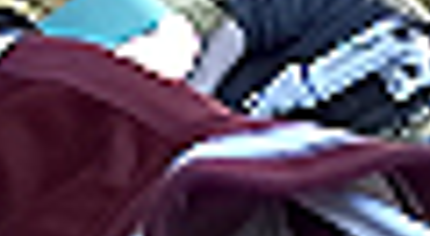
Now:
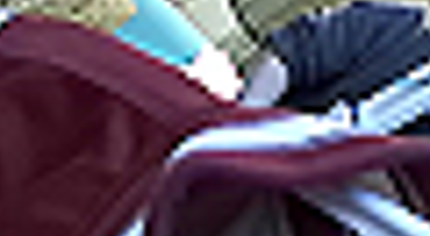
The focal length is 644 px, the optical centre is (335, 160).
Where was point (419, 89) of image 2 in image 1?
[364, 50]
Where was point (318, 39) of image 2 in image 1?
[275, 3]
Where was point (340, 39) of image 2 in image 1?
[296, 3]
